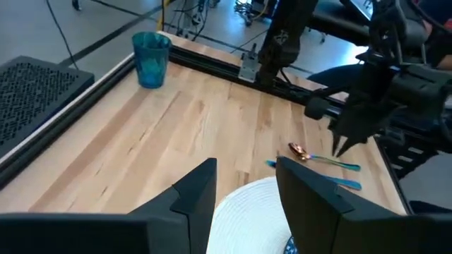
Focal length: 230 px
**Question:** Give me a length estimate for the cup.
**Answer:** 132 mm.

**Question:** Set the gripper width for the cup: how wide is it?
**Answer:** 76 mm.

